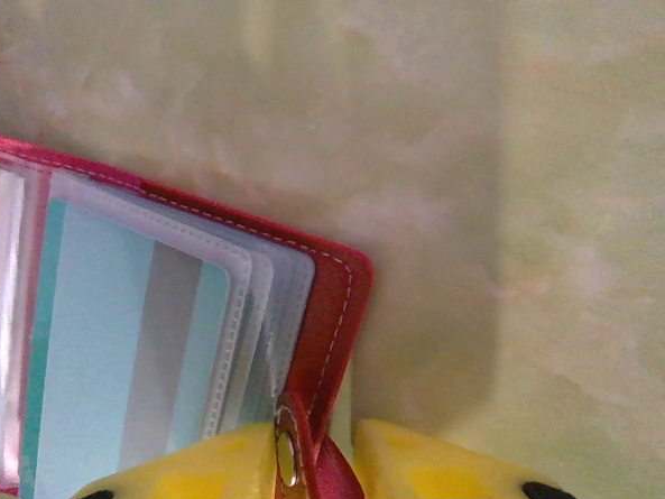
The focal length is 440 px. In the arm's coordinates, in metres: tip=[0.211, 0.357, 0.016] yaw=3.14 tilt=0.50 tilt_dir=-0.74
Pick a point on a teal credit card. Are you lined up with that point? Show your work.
Teal credit card: pixel (132, 307)
Spot straight below the gripper: (317, 440)
Offset right in the image ≈ -0.033 m
Offset up in the image ≈ 0.030 m
Image right, in the arm's axes = (cos(yaw), sin(yaw)) = (cos(3.14), sin(3.14)) = (-1.000, 0.002)
Image up, in the arm's axes = (-sin(yaw), cos(yaw)) = (-0.002, -1.000)
Move = offset right × image right + offset up × image up = -0.033 × (-1.000, 0.002) + 0.030 × (-0.002, -1.000) = (0.033, -0.030) m
Target = tip + move = (0.211, 0.357) + (0.033, -0.030) = (0.244, 0.327) m
Length of the move = √(0.033² + (-0.030)²) = 0.045 m
Lined up (within 0.02 m)? 0.045 ≥ 0.02, so no
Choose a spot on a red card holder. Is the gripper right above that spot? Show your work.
Red card holder: pixel (342, 279)
Spot straight below the gripper: (317, 440)
Offset right in the image ≈ 0.007 m
Offset up in the image ≈ 0.035 m
Image right, in the arm's axes = (cos(yaw), sin(yaw)) = (cos(3.14), sin(3.14)) = (-1.000, 0.002)
Image up, in the arm's axes = (-sin(yaw), cos(yaw)) = (-0.002, -1.000)
Move = offset right × image right + offset up × image up = 0.007 × (-1.000, 0.002) + 0.035 × (-0.002, -1.000) = (-0.007, -0.035) m
Target = tip + move = (0.211, 0.357) + (-0.007, -0.035) = (0.204, 0.322) m
Length of the move = √((-0.007)² + (-0.035)²) = 0.036 m
Lined up (within 0.02 m)? 0.036 ≥ 0.02, so no
